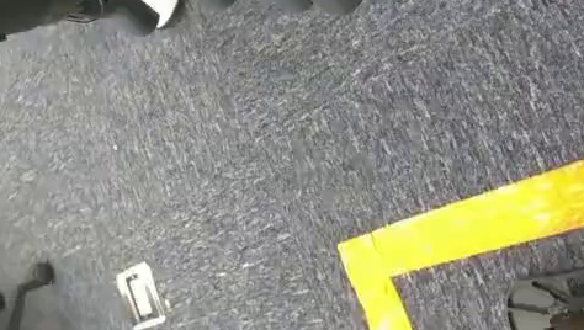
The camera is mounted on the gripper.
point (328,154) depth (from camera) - 60.8 cm
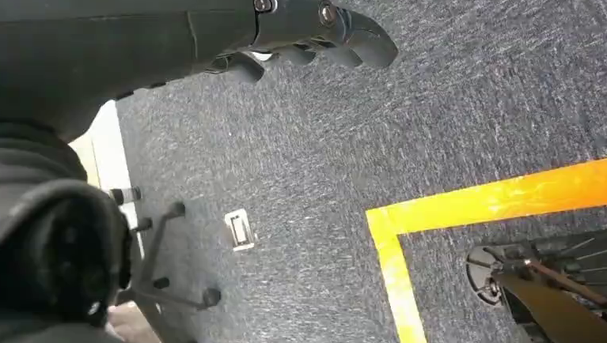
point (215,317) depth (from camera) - 102.2 cm
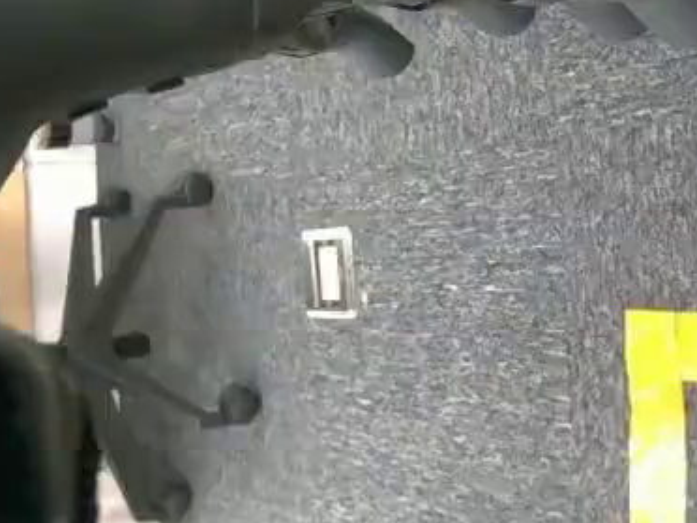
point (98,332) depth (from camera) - 116.4 cm
